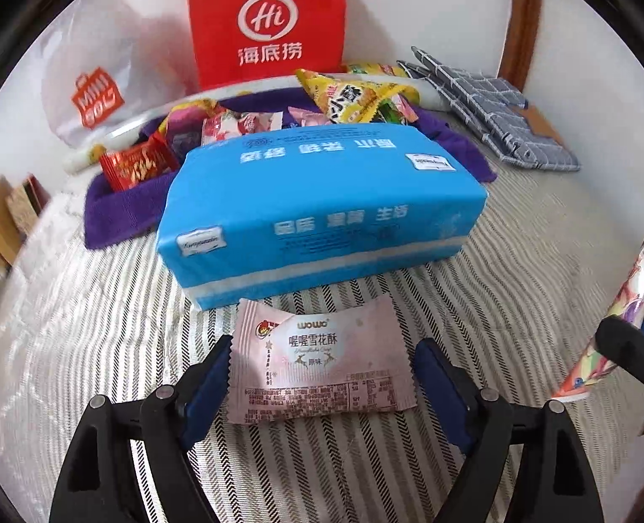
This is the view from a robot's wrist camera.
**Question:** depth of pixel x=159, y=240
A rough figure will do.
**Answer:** Roughly 88 millimeters.

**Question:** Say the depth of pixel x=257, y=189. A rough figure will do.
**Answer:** Roughly 100 millimeters.

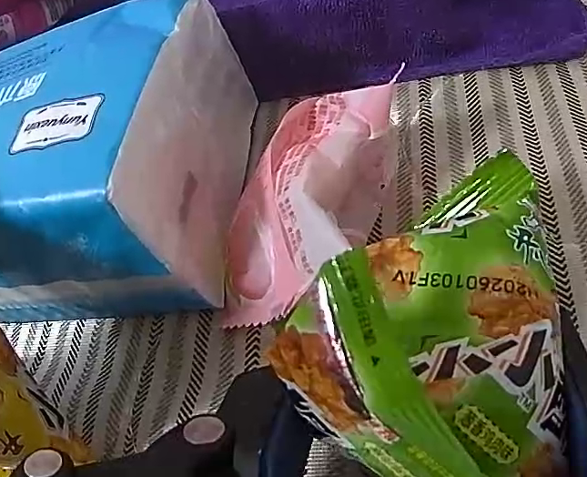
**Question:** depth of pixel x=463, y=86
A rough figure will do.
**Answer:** Roughly 175 millimeters.

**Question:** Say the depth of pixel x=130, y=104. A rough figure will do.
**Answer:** Roughly 127 millimeters.

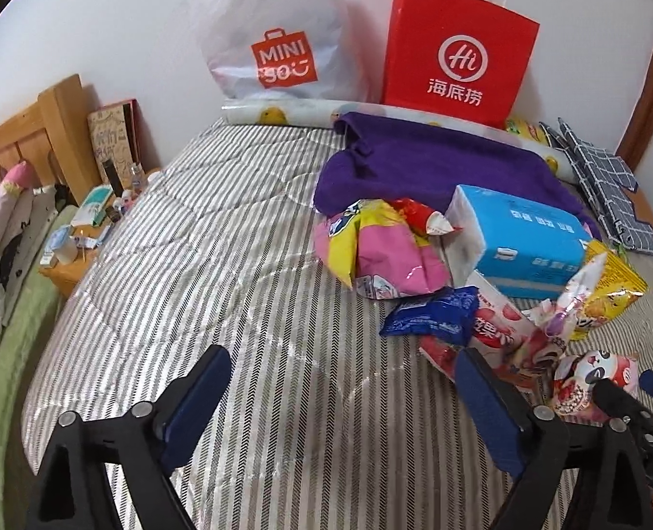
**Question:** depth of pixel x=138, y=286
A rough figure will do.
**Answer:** Roughly 210 millimeters.

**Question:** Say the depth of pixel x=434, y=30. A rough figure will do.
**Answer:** Roughly 329 millimeters.

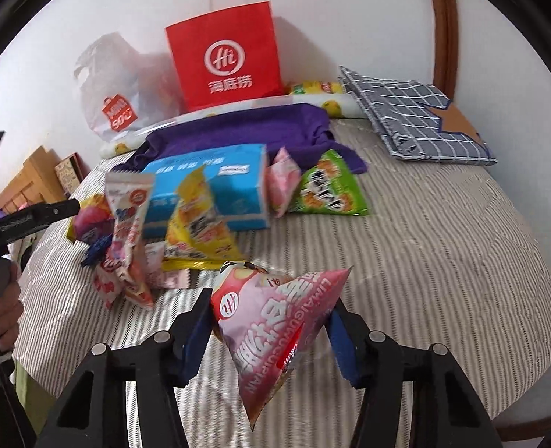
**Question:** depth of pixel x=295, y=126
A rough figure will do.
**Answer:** Roughly 388 millimeters.

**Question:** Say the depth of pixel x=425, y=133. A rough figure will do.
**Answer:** Roughly 300 millimeters.

